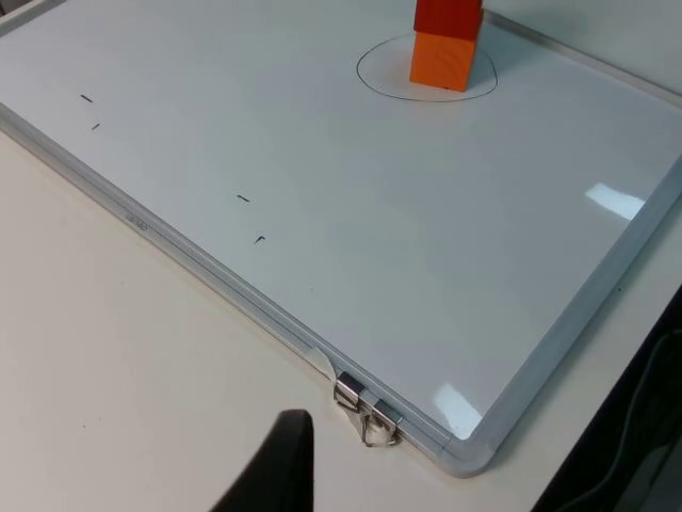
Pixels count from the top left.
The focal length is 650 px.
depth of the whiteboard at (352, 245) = 48.0 cm
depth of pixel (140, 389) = 42.1 cm
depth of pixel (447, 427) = 39.9 cm
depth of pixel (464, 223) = 49.1 cm
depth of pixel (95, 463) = 39.4 cm
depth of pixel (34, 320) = 45.4 cm
